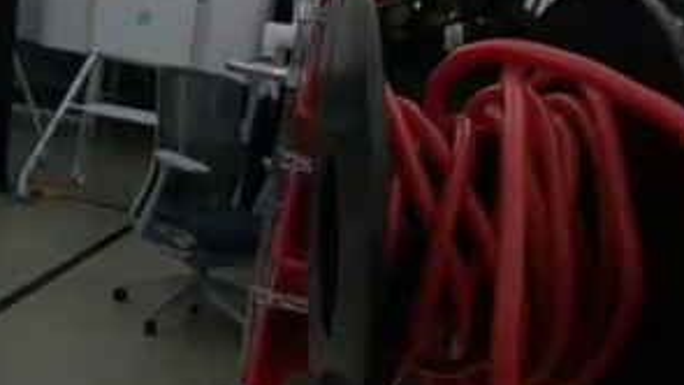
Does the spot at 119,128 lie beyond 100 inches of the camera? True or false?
true
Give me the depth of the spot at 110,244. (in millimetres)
It's about 3839 millimetres away.
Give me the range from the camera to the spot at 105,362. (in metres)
Maybe 2.505 metres.
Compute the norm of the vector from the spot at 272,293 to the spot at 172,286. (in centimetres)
That's roughly 169.2 centimetres.
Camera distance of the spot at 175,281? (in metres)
Looks like 3.418 metres.
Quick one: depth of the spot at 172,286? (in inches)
Roughly 132.6 inches.
